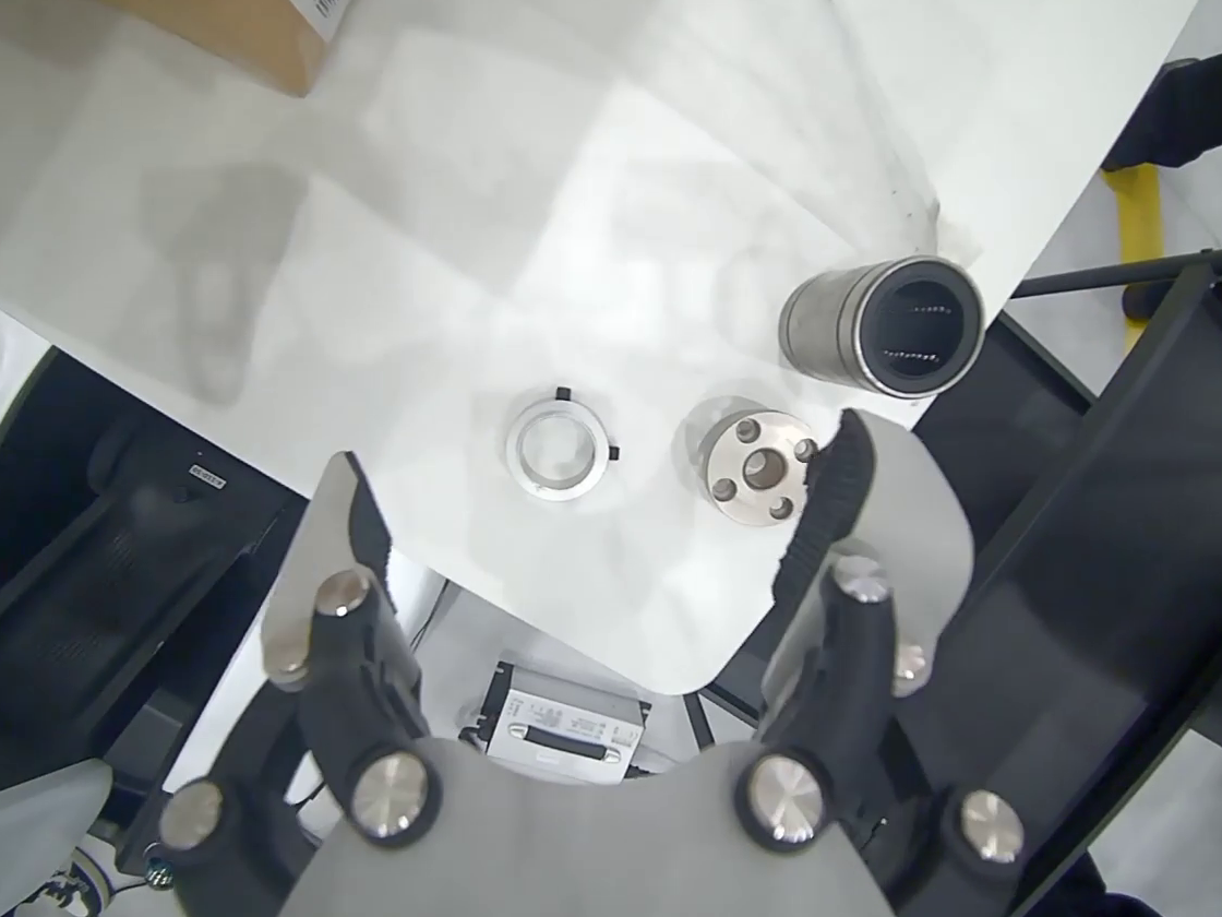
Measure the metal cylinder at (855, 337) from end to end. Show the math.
Real size ≈ 8.0 cm
Edge pixels: (783, 351), (983, 315)
Size in the image = √((983 - 783)² + (351 - 315)²) = 203 px
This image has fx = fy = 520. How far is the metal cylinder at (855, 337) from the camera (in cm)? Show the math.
Depth = focal length · real size / size in the image = 520 · 8.0 / 203 = 20.5 cm
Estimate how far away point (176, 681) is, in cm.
61.3
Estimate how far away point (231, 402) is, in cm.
24.4
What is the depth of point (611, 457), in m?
0.259
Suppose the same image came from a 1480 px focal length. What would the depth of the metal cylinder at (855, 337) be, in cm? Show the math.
Depth = focal length · real size / size in the image = 1480 · 8.0 / 203 = 58.3 cm
